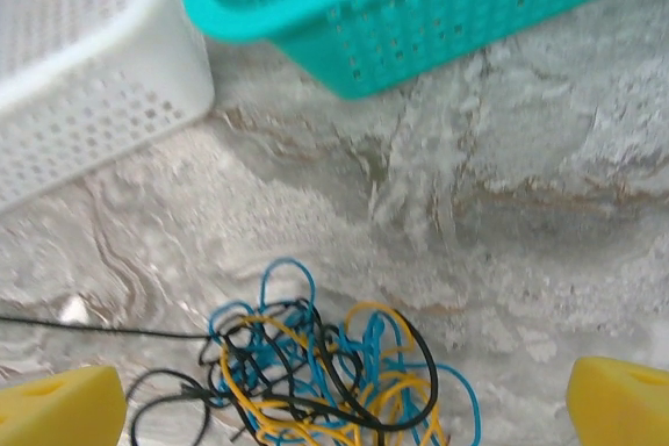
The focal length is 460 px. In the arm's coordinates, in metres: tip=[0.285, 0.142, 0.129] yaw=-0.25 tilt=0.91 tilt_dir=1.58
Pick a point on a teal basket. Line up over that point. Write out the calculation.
Teal basket: pixel (432, 2)
Going straight down, the gripper lands at: (426, 400)
Offset right in the image: about 0.027 m
Offset up in the image: about 0.152 m
Image right, in the arm's axes = (cos(yaw), sin(yaw)) = (cos(-0.25), sin(-0.25)) = (0.969, -0.247)
Image up, in the arm's axes = (-sin(yaw), cos(yaw)) = (0.247, 0.969)
Move = offset right * image right + offset up * image up = 0.027 * (0.969, -0.247) + 0.152 * (0.247, 0.969) = (0.064, 0.141) m
Goal = tip + move = (0.285, 0.142) + (0.064, 0.141) = (0.349, 0.283) m
Distance to move = sqrt(0.064^2 + 0.141^2) = 0.155 m
Lined up before moving (within 0.02 m)? 0.155 >= 0.02, so no
